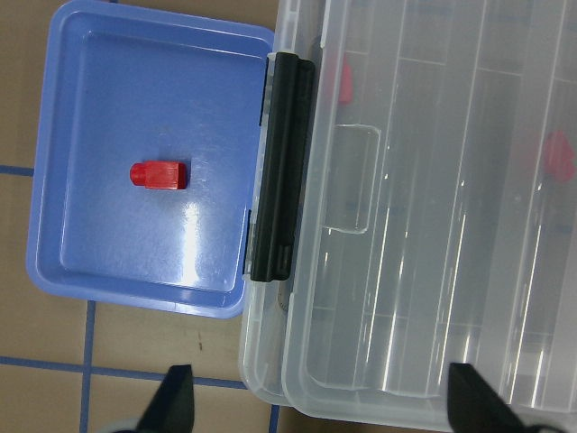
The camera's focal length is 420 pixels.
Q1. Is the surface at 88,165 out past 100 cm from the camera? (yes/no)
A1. No.

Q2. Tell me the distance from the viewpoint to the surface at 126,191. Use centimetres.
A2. 49.6 cm.

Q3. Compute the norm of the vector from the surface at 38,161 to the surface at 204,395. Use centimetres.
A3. 34.0 cm.

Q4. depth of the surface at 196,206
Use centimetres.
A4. 49.9 cm.

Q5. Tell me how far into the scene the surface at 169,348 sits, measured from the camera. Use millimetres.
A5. 514 mm.

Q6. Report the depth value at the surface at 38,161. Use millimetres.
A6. 468 mm.

